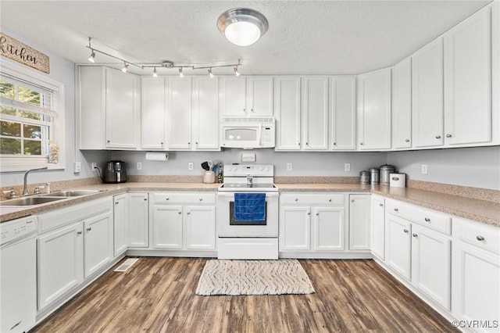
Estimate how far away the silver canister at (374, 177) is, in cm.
326.4
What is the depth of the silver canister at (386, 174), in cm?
320.3
